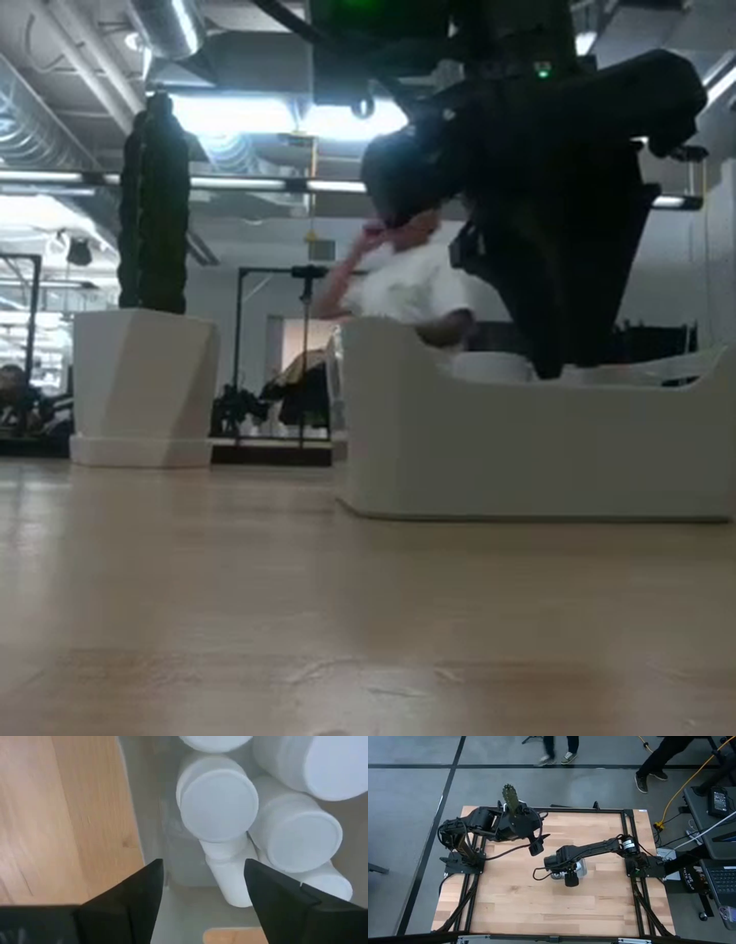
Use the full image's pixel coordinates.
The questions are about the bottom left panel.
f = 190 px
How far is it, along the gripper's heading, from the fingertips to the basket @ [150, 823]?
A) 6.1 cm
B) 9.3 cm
A
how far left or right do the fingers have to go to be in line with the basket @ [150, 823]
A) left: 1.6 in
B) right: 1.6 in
A
